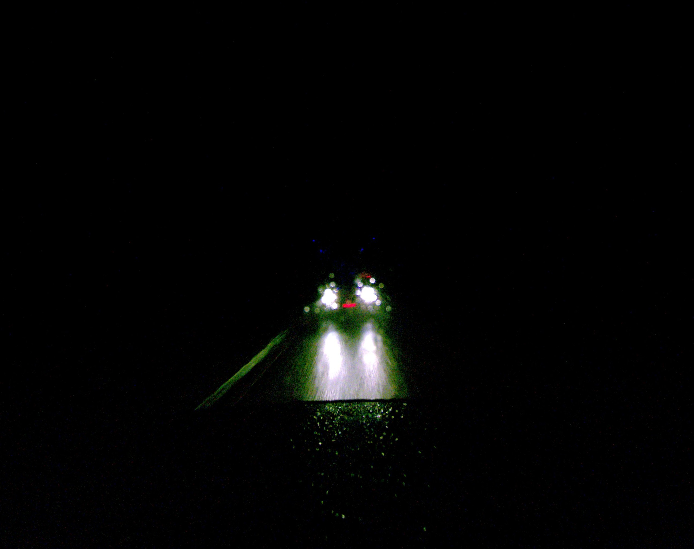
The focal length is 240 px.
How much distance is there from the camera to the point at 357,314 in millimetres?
9476

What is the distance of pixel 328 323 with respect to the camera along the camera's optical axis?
8.93 m

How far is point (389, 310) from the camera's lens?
11.2 m

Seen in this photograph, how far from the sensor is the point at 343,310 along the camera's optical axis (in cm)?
915

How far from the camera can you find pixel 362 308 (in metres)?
9.91

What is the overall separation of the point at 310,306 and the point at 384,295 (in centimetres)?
803

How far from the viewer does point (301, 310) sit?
466 inches

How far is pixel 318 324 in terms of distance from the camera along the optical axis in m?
8.66

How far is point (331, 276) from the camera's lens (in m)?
79.0

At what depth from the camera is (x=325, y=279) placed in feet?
216

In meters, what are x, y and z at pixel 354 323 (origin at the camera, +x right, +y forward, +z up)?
(0.22, 8.72, -1.64)

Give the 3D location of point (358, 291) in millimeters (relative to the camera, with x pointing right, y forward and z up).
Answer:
(444, 10542, -627)

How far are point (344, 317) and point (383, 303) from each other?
4.75m

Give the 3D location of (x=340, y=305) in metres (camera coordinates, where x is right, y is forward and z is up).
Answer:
(-0.30, 9.30, -1.09)
